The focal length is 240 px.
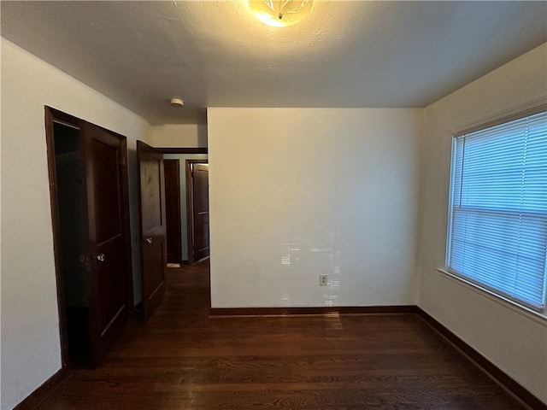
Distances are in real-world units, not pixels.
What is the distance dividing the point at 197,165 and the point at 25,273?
3326 mm

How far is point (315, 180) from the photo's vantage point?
2.69m

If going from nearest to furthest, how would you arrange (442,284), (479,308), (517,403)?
(517,403), (479,308), (442,284)

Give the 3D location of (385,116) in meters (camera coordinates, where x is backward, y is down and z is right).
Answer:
(-2.65, -0.97, 1.22)

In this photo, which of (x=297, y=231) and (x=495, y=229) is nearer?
(x=495, y=229)

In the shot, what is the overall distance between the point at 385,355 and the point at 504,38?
7.92 feet

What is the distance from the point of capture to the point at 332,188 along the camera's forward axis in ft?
8.86

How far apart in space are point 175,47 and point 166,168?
332 cm

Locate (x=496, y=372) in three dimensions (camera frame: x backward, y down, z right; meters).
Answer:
(-1.83, 1.27, 1.68)

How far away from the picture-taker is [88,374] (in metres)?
1.87

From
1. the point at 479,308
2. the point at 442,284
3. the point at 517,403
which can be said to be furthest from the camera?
the point at 442,284

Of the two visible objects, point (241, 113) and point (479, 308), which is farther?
point (241, 113)

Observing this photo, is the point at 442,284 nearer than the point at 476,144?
No

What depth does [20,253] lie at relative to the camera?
1.49 metres

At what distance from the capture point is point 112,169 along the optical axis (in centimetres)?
226

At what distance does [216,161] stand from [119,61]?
118 centimetres

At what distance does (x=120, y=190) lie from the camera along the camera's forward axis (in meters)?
2.43

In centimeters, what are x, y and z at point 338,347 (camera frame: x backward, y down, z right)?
(-221, 130, 59)

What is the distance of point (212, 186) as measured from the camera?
2.63m

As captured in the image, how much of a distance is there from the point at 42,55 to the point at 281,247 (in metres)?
2.43

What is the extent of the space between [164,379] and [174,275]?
2.42m

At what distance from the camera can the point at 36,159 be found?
1586 millimetres

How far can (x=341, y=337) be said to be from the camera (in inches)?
92.7
